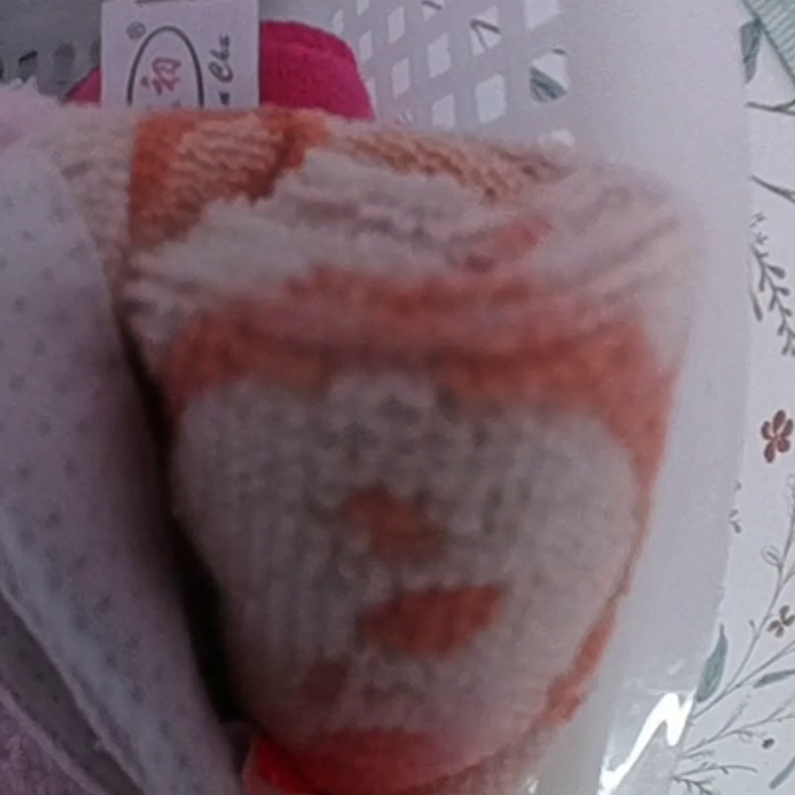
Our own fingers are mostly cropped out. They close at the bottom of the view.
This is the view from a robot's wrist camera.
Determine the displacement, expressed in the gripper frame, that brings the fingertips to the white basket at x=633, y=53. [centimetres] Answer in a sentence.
Move the gripper 8.2 centimetres to the right, 11.6 centimetres up and 12.7 centimetres forward.
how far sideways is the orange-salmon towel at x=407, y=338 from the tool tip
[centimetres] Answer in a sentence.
The horizontal offset in the image from the tool tip to the orange-salmon towel is 0.4 centimetres to the right.
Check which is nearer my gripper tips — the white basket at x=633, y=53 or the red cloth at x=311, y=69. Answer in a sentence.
Between the white basket and the red cloth, my fingertips are closest to the red cloth.
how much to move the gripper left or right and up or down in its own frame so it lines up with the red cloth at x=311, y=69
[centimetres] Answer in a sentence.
The gripper should go 0.5 centimetres to the left and 9.8 centimetres up.
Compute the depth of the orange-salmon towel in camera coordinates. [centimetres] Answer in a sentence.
The orange-salmon towel lies at roughly 4.3 centimetres from the camera.
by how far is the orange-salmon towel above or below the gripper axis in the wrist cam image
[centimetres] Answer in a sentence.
The vertical component of the orange-salmon towel's offset from the gripper axis, in the wrist image, is 7.4 centimetres up.
